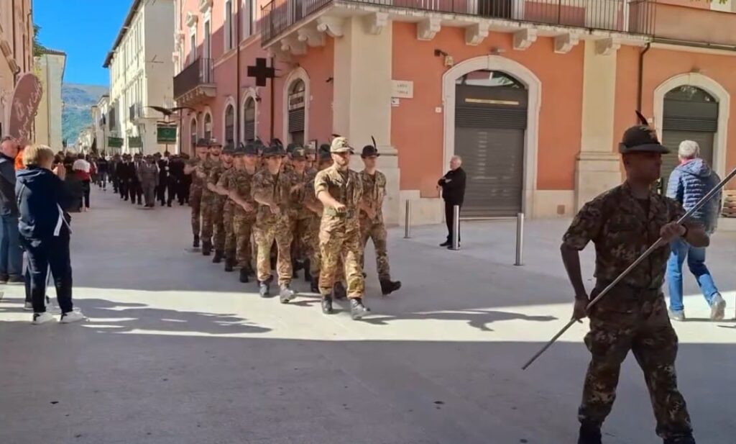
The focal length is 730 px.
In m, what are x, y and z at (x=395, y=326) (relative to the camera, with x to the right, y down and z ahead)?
(0.27, 1.01, 7.05)

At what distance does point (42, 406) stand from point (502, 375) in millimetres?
3235

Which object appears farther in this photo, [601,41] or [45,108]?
[45,108]

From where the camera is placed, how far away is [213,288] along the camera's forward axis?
9.11 meters

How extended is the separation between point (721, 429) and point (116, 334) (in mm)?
4973

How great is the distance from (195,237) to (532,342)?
25.2 feet

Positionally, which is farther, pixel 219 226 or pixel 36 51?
pixel 36 51

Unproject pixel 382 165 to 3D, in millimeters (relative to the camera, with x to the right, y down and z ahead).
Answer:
(319, -1276, 16500)

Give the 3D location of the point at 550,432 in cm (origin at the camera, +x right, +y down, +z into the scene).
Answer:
(110, 127, 437)

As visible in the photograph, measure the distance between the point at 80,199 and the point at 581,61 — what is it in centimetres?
1475

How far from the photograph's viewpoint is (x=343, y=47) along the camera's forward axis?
16.8 metres

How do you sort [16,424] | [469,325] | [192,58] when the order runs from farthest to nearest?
[192,58], [469,325], [16,424]

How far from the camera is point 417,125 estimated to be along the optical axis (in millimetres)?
17078

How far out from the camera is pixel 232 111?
2719 cm

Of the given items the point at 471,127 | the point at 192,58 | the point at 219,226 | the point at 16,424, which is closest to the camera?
the point at 16,424

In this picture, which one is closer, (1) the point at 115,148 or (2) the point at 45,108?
(2) the point at 45,108

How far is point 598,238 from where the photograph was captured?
3.84 meters

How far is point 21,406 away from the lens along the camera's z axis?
471 centimetres

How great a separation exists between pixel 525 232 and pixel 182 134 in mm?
25175

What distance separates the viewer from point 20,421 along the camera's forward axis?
4.45 m

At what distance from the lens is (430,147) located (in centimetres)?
1728

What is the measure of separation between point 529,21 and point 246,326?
12.9 m

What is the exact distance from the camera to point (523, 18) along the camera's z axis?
1797 centimetres
